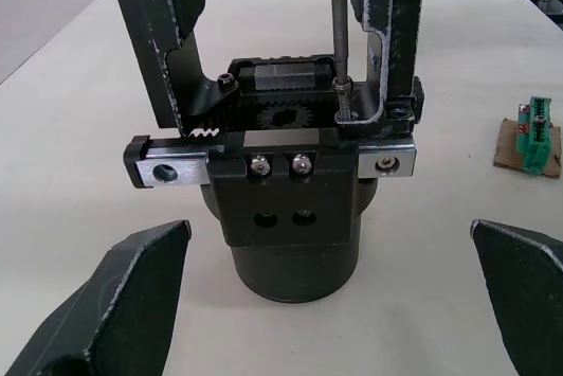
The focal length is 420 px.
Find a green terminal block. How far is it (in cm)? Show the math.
Location: (533, 142)
Opposite edges: (518, 135), (549, 135)
Size in the image = 549 - 518 = 31 px
True size ≈ 1.4 cm
Depth = focal length · true size / size in the image = 420 · 1.4 / 31 = 19.0 cm
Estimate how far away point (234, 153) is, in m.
0.100
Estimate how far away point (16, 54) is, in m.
0.314
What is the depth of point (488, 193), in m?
0.178
